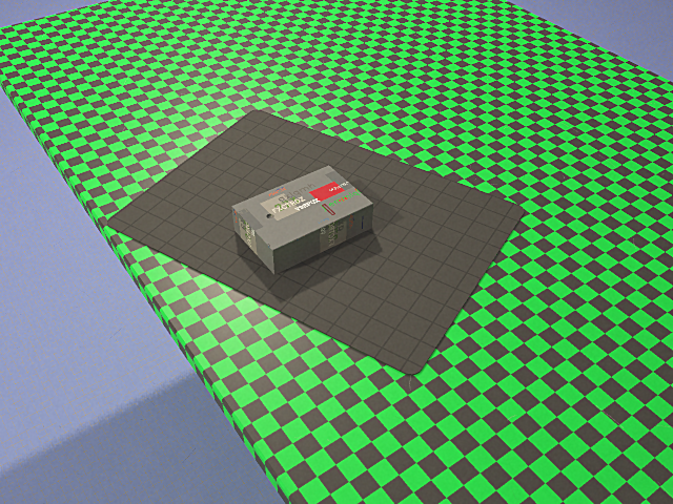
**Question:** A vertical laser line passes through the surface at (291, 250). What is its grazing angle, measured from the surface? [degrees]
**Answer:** 0

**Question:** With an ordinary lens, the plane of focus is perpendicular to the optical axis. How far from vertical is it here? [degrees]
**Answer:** 44

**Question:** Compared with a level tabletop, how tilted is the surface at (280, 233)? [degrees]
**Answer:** 0

